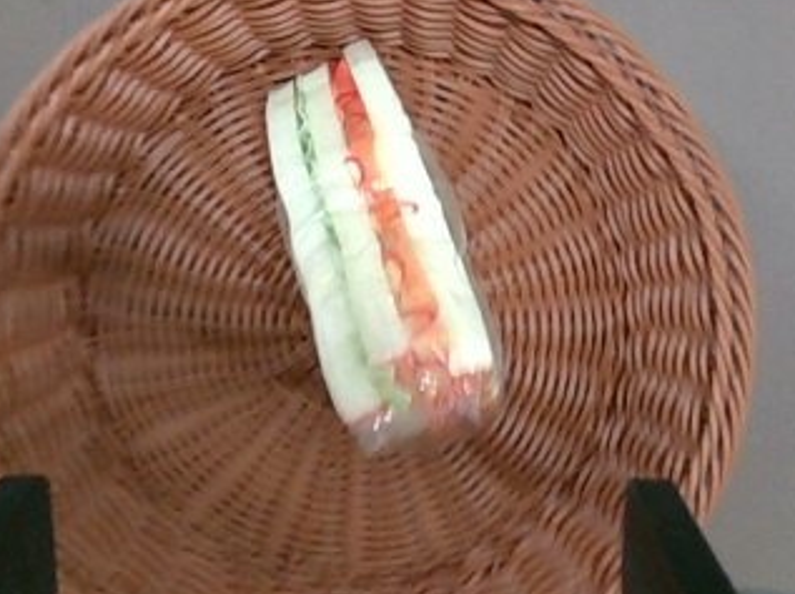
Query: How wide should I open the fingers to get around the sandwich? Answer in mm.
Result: Approx. 51 millimetres
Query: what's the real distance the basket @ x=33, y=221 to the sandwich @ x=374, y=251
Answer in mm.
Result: Approx. 146 millimetres
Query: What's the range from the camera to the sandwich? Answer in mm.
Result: Approx. 292 millimetres
